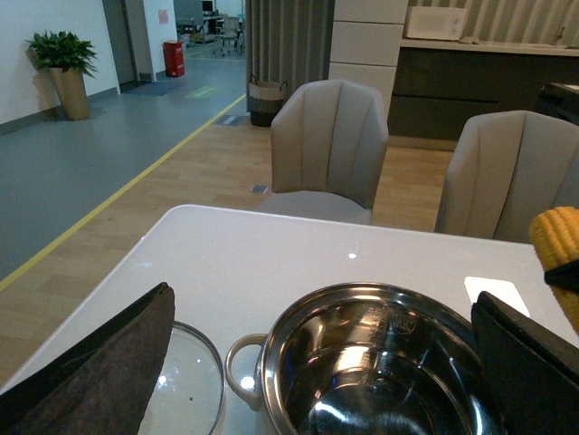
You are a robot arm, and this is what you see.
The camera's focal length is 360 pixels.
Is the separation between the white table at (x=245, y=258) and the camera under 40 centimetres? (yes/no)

no

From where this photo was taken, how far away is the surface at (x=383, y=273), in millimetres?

685 millimetres

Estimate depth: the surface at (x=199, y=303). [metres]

0.604 metres

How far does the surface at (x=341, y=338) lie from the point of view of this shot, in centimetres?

42.2 centimetres

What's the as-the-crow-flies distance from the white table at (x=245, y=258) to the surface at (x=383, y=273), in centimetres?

26.6 centimetres

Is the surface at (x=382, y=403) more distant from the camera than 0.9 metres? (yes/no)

no

